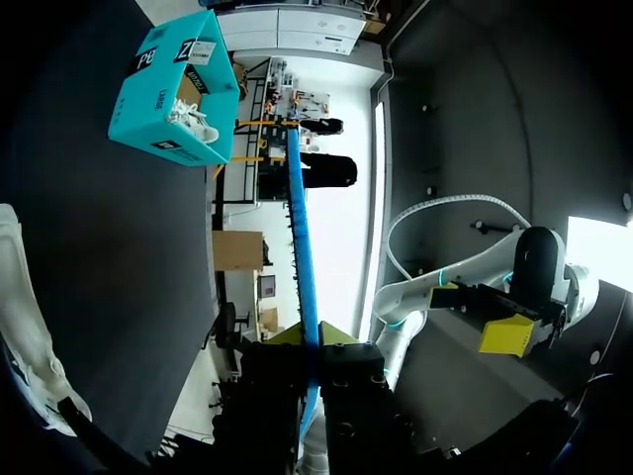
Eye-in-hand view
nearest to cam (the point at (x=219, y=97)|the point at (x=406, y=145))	The point at (x=219, y=97)
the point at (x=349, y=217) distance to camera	3.3 metres
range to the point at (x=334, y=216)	3.3 metres
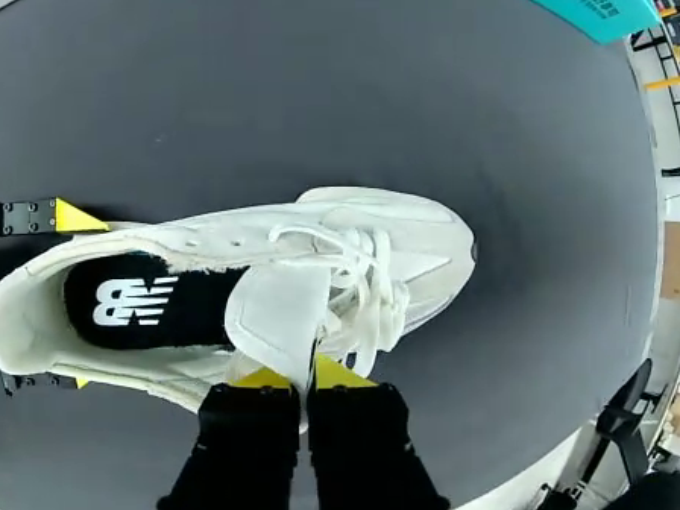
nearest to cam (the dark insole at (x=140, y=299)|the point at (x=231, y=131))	The dark insole at (x=140, y=299)
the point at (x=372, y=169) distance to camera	0.2 metres
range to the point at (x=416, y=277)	0.2 metres
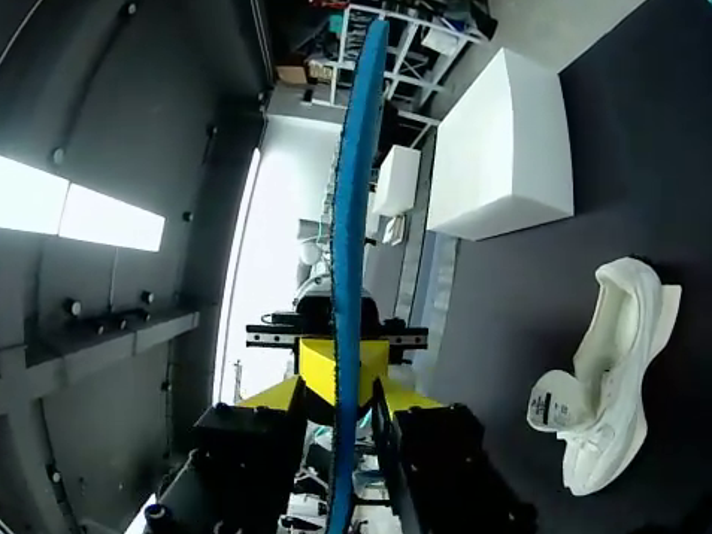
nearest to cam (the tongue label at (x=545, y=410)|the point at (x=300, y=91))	The tongue label at (x=545, y=410)
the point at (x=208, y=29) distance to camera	2.7 metres
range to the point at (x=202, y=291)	4.6 metres
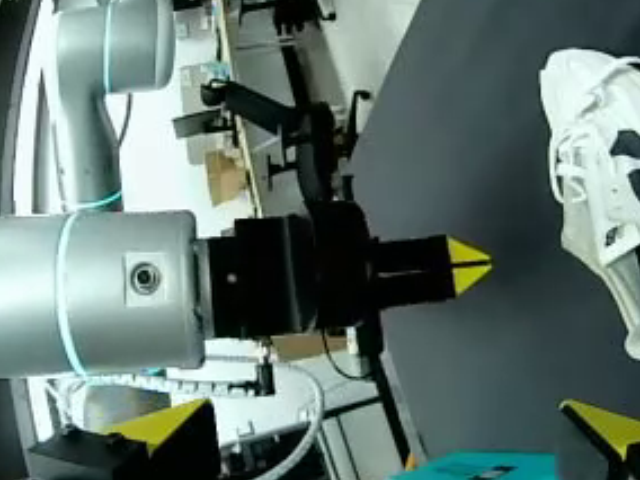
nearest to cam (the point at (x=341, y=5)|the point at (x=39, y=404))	The point at (x=39, y=404)
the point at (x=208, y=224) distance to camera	3.6 metres
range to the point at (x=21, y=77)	3.3 metres
